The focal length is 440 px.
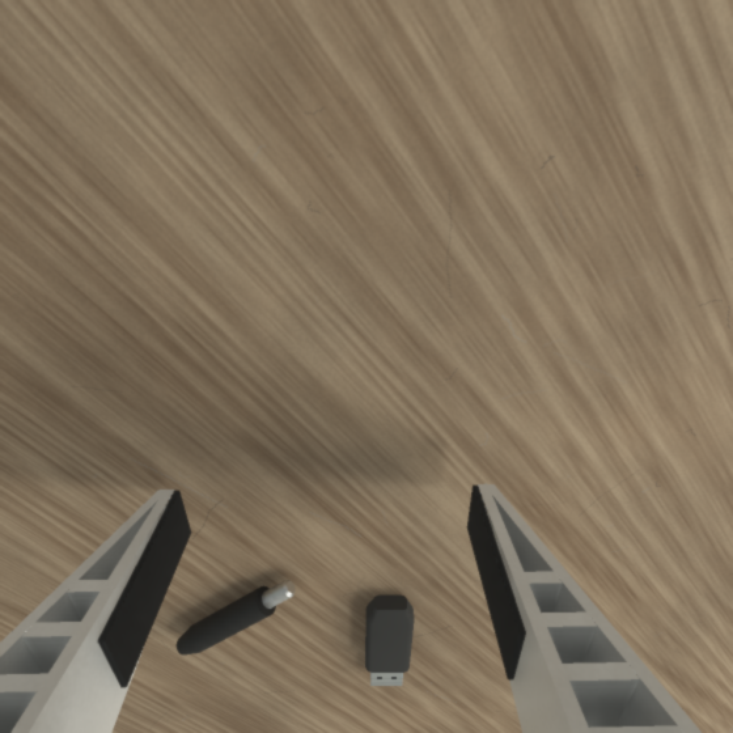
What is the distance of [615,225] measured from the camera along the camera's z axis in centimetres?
9.5

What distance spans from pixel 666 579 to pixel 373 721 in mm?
135

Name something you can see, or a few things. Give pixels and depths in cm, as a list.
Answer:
- plug [388, 639]: 15.1 cm

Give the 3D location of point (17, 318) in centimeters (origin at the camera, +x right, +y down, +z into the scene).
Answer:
(-8.2, -1.1, 10.4)

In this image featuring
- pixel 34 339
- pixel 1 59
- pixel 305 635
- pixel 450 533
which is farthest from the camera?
pixel 305 635

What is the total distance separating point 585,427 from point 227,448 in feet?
0.321

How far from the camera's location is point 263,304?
0.336ft

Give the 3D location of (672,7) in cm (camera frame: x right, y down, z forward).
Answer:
(5.4, -6.3, 7.7)

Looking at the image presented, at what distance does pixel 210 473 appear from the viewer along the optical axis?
0.414 ft

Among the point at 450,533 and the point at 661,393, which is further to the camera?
the point at 450,533

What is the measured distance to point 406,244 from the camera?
0.316 feet

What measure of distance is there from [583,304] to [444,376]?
0.036 m

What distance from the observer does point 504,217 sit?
9.4 cm

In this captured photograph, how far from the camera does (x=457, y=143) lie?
8.7 cm

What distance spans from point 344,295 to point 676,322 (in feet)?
0.259

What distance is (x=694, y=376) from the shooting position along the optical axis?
112 millimetres

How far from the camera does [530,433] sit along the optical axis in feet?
0.395

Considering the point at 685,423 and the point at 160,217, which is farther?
the point at 685,423
